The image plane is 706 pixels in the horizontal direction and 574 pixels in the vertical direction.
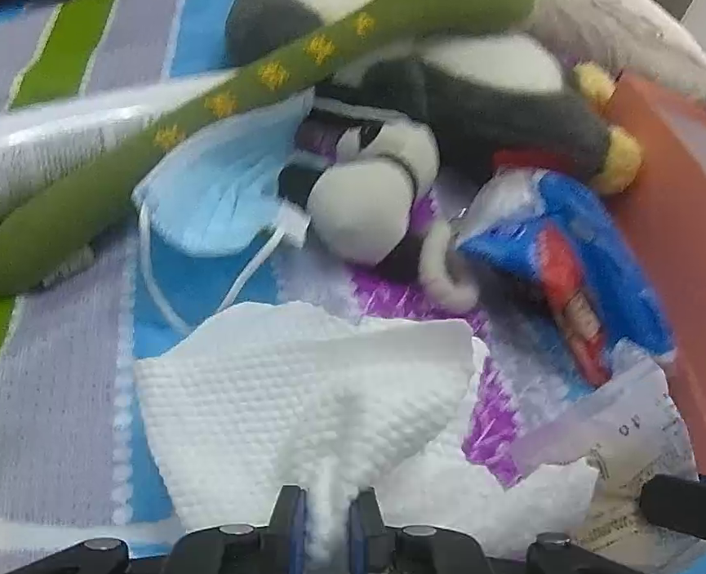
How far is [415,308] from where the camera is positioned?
13.70 inches

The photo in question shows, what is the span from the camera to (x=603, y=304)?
34.1 cm

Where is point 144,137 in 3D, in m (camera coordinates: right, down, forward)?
(-0.110, -0.082, 0.306)

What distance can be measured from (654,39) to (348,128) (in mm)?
773

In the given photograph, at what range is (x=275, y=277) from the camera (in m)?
0.33

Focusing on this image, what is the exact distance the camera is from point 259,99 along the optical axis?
335mm

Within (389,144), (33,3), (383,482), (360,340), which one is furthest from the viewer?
(33,3)

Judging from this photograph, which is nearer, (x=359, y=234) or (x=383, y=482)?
(x=383, y=482)

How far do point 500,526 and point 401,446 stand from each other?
32 millimetres

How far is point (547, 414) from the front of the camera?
12.53 inches

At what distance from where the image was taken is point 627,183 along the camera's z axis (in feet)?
1.36

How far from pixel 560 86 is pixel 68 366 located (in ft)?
1.25

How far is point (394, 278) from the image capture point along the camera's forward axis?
35.3 cm

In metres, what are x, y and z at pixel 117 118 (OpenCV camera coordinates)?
(-0.129, -0.096, 0.315)

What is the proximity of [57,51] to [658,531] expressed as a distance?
492 millimetres

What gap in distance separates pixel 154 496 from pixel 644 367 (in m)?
0.20

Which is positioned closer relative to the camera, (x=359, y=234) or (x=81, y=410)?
(x=81, y=410)

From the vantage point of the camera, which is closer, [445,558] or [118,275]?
[445,558]

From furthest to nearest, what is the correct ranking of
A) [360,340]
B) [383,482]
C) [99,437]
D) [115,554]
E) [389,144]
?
[389,144] > [99,437] > [360,340] > [383,482] > [115,554]

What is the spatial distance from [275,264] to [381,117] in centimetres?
12.7

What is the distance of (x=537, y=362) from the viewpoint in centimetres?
34.4

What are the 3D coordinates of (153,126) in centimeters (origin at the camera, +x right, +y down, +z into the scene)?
(-10.6, -8.9, 31.1)

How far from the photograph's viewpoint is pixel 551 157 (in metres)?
0.40
